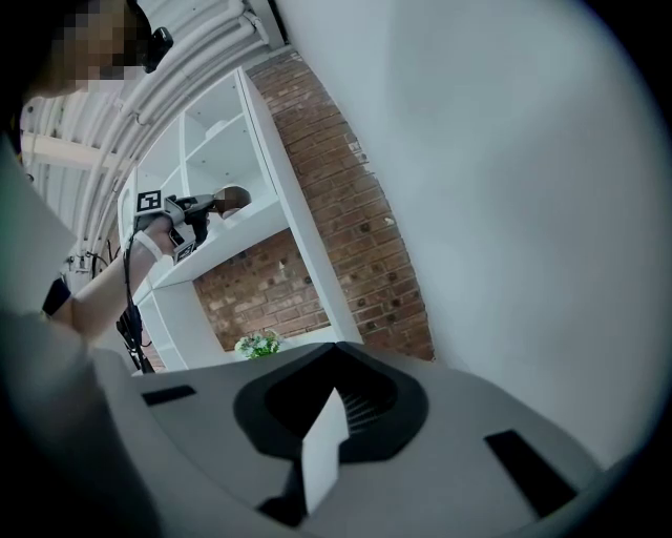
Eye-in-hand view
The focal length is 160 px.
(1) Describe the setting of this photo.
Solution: indoor room with shelving
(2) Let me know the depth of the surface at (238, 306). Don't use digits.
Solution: twenty-nine inches
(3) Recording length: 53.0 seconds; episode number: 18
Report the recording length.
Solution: 53.0 seconds
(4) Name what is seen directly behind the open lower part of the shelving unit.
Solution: a brick wall
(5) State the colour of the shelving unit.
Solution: The shelving unit is white.
